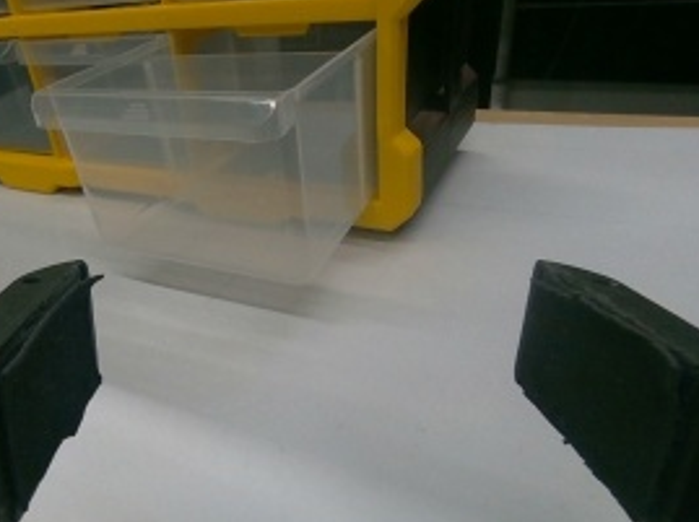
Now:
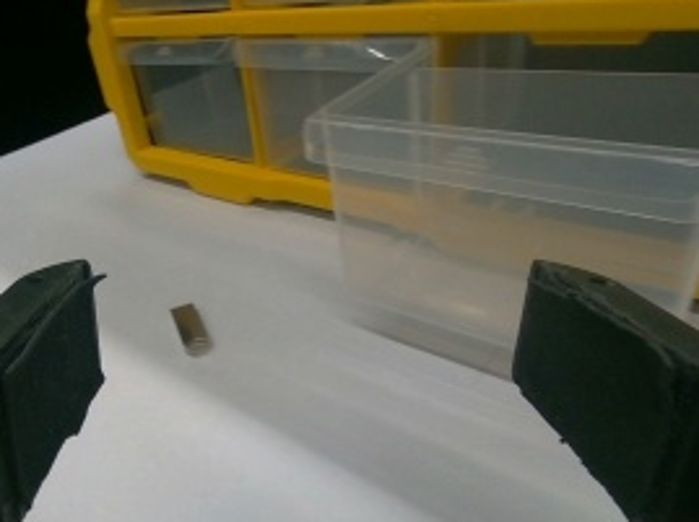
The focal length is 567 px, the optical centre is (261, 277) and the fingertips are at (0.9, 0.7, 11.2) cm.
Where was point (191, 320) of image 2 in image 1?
out of view
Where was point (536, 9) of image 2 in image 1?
[231, 8]
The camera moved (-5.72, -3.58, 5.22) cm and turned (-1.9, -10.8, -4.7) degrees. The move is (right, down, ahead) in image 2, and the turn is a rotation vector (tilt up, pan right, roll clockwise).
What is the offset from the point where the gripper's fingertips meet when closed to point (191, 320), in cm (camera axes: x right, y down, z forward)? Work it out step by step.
Same point in image 1: out of view, so can't triangulate
Depth ~ 27.5 cm
Right of the camera = (x - centre x) * depth / focal length = (191 - 261) * 27.5 / 567 = -3.4 cm
Down from the camera = (y - centre y) * depth / focal length = (320 - 277) * 27.5 / 567 = 2.1 cm
Offset = (right, down, depth) - fingertips = (-3.4, 2.1, 27.5) - (0.9, 0.7, 11.2) = (-4.3, 1.4, 16.3) cm
Is that point where the fingertips would close? no
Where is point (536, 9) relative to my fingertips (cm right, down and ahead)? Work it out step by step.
Same point in image 1: (231, 8)
Lens distortion: small
Without the rotation = (231, 8) rotated by (1.9, 10.8, 4.7) degrees = (362, -16)
Shift in x = 362 - 536 = -174 px
Pixels from centre = 362 - 261 = 101 px
Depth = (focal length * move right - pixels from centre * move ahead) / shift = (567 * (-5.72) - 101 * 5.22) / (-174) = (-3243.24 - 527.22) / (-174) = -3770.46 / (-174) = 21.7 cm
Right of the camera ~ 10.6 cm
Down from the camera ~ -10.4 cm
Offset = (right, down, depth) - fingertips = (10.6, -10.4, 21.7) - (0.9, 0.7, 11.2) = (9.7, -11.1, 10.5) cm
Is that point where the fingertips would close? no
